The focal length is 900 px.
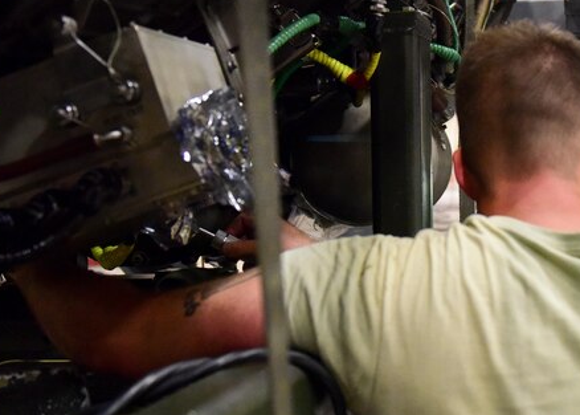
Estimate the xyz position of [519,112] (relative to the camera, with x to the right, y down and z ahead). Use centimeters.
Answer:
(27, -11, 102)

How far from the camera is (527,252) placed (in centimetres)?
94

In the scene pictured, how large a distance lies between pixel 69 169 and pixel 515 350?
19.4 inches

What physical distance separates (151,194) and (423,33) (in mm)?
599

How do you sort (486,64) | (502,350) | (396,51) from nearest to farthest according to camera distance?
(502,350), (486,64), (396,51)

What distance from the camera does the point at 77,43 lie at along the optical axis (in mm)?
914

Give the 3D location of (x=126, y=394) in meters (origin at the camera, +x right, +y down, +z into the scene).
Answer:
(-0.13, 0.15, 0.75)

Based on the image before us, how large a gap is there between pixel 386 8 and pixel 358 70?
0.39 feet

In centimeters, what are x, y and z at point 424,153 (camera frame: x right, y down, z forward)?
(20, -8, 134)

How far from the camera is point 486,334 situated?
89cm

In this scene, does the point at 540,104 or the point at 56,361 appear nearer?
the point at 540,104

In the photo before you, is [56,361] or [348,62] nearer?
[56,361]

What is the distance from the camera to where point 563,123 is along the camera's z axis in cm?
102

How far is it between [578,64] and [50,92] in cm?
60

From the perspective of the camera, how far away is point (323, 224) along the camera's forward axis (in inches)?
70.0

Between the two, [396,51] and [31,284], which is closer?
[31,284]

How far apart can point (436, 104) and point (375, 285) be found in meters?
1.10

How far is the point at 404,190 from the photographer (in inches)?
52.1

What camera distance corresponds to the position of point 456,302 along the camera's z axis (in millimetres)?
903

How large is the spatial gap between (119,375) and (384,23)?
66 centimetres

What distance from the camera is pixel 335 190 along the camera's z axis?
171 centimetres

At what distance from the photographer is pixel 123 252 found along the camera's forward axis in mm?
1670

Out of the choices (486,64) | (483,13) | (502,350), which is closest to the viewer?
(502,350)
